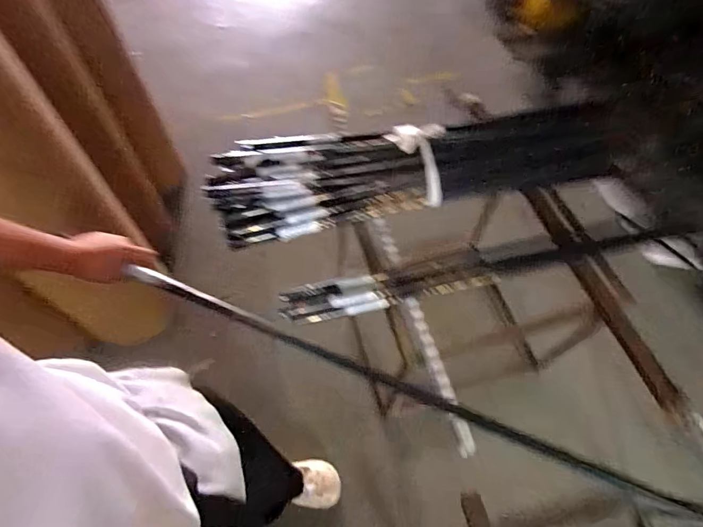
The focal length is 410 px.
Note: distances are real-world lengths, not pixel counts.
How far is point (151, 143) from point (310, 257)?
630mm

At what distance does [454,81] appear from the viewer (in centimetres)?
199.9

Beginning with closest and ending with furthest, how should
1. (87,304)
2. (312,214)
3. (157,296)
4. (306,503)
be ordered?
1. (312,214)
2. (306,503)
3. (87,304)
4. (157,296)

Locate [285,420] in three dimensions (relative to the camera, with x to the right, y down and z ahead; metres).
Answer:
(-0.215, 0.511, 1.347)

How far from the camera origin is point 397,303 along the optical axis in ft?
2.799

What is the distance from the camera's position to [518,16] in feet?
6.635

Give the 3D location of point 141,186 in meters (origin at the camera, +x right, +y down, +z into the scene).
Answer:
(-0.671, -0.247, 1.321)

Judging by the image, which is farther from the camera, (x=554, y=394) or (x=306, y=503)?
(x=554, y=394)

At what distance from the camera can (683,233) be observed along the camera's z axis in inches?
57.41

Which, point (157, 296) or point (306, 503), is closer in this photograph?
point (306, 503)

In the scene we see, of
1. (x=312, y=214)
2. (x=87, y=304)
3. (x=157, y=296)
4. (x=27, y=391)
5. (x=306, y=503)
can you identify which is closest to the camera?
(x=27, y=391)

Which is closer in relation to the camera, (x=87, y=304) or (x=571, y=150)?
(x=571, y=150)

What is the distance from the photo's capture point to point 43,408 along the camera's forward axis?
234mm

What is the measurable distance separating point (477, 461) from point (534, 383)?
30.4cm

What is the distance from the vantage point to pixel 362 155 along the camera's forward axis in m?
0.913

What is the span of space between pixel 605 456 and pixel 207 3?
282.9cm

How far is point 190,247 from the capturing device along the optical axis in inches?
54.57

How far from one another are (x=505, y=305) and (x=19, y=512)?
92.4 cm

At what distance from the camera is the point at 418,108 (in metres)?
2.049

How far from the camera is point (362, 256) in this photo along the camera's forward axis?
1487 mm

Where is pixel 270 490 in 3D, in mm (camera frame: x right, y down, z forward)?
(-203, 569, 1039)

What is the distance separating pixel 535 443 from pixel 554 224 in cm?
61.7

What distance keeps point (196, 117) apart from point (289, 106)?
45.8 cm
